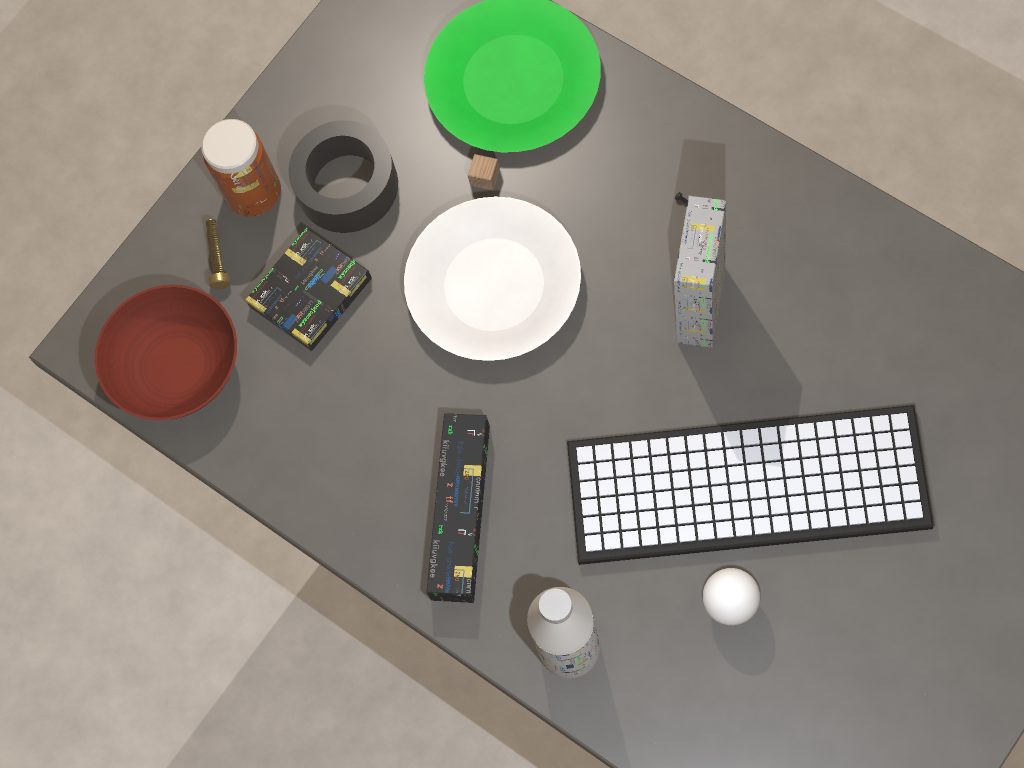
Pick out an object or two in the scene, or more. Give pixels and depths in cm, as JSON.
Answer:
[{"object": "keyboard", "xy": [748, 485], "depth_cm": 197.5}, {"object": "cube", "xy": [483, 172], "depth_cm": 211.2}]

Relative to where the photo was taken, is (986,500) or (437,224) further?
(437,224)

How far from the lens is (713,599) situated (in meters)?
1.90

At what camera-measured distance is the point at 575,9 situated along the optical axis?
3171 millimetres

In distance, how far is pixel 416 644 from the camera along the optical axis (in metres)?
2.83

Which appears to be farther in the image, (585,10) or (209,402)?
(585,10)

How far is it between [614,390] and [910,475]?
317 millimetres

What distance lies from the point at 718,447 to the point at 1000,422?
289 mm

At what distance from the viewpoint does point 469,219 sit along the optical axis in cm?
210.7

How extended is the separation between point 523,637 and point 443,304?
0.37m

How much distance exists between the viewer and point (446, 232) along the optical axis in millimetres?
2104

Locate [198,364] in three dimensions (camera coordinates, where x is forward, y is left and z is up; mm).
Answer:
(2092, 338, 21)

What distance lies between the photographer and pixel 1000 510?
76.96 inches

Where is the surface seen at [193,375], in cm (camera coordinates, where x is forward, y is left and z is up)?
(208.8, 34.3, 0.9)

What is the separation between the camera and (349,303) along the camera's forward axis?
2.10 metres

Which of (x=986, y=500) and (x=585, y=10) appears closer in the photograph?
(x=986, y=500)

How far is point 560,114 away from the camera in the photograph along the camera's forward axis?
2.15 meters

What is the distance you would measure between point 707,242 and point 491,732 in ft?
3.63
